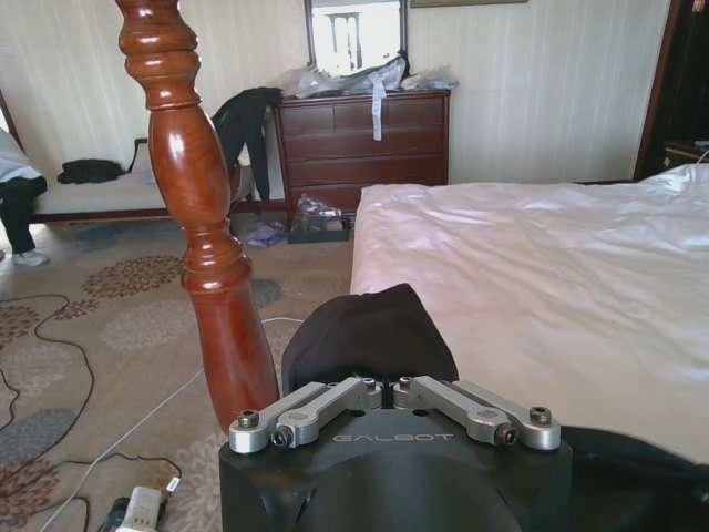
The power strip located at x=137, y=507 and the spot at x=657, y=364: which of them is farther from the lens?

the power strip located at x=137, y=507

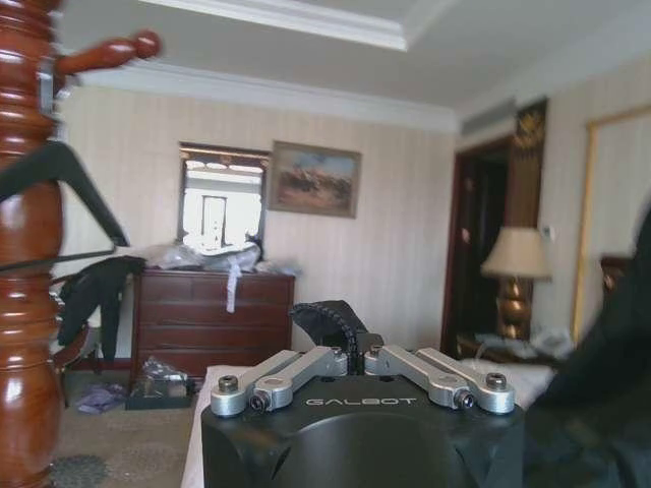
The spot at x=78, y=222 and the spot at x=456, y=322: which of them is farther from the lens?

the spot at x=456, y=322

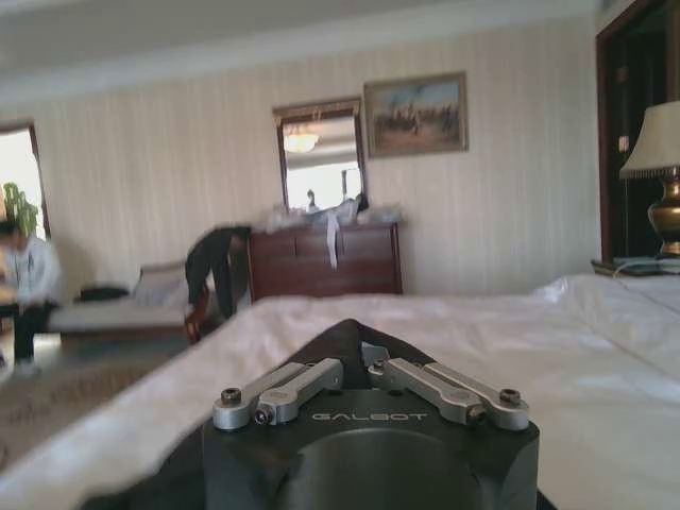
The spot at x=287, y=226 and the spot at x=182, y=146: which of them is farther from the lens?

the spot at x=182, y=146

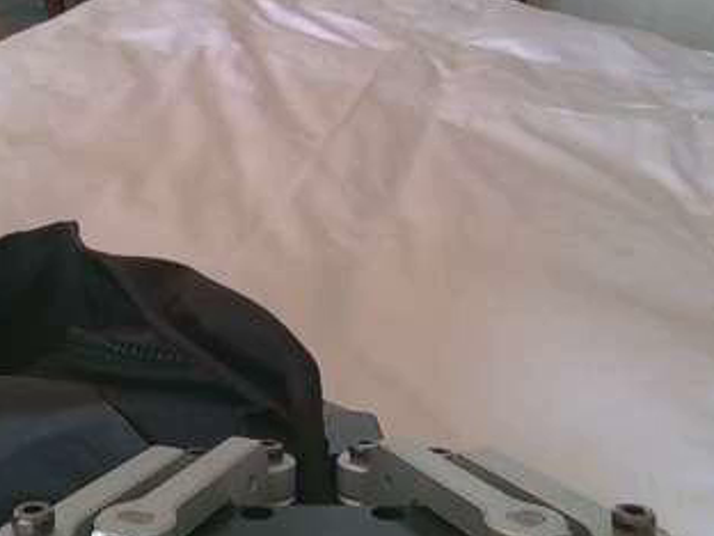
The spot at x=74, y=154 and the spot at x=694, y=17: which of them is farther from the lens?

the spot at x=694, y=17

